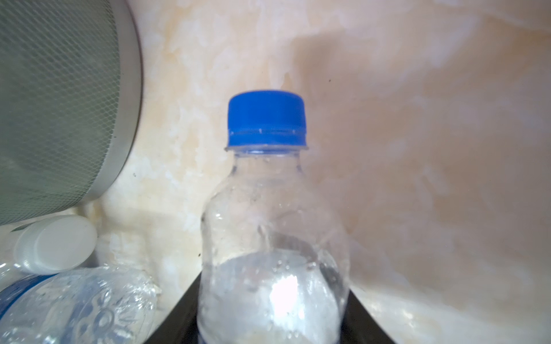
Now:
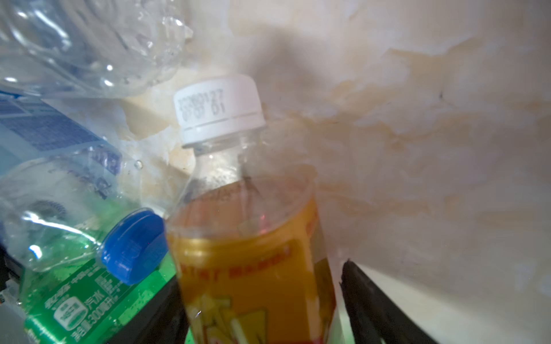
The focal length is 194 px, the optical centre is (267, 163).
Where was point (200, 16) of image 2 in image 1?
[164, 285]
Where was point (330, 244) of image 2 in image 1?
out of view
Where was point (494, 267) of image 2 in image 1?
out of view
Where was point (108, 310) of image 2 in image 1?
out of view
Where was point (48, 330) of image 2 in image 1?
out of view
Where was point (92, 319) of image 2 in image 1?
out of view
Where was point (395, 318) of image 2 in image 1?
on the gripper
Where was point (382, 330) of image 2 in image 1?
on the gripper
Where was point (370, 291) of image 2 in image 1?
on the gripper
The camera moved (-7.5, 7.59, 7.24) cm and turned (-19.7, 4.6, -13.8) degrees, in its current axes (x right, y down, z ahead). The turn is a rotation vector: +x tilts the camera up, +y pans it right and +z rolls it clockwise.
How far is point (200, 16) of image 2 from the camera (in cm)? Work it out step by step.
Match in image 1: (164, 285)
Lens distortion: small, but non-square pixels can throw off triangulation
Depth: about 9.0 cm
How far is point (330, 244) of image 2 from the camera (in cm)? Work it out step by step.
Match in image 1: out of view, so can't triangulate
Depth: about 10.4 cm
